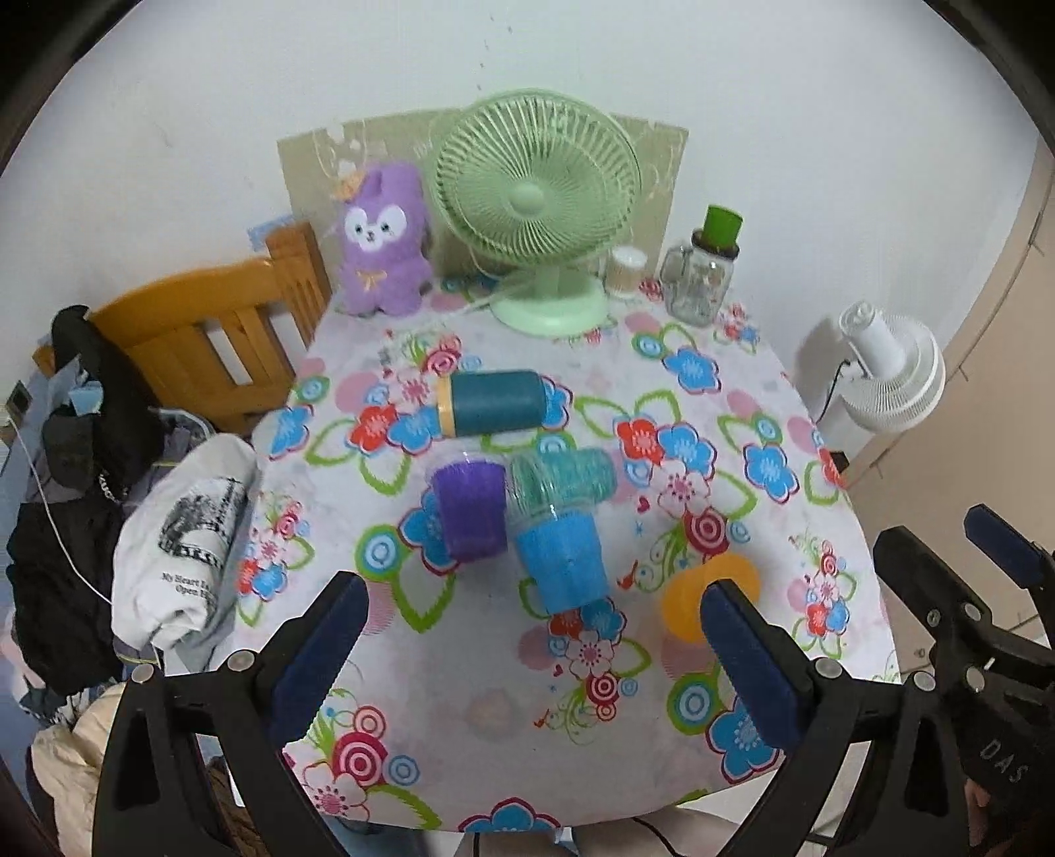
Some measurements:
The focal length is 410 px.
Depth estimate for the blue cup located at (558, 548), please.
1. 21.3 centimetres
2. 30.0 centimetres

2

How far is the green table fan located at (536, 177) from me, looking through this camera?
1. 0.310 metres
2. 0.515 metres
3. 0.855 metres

1

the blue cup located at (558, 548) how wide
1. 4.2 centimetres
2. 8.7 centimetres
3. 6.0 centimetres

3

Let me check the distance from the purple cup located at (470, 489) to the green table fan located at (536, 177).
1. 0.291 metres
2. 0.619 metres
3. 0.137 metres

1

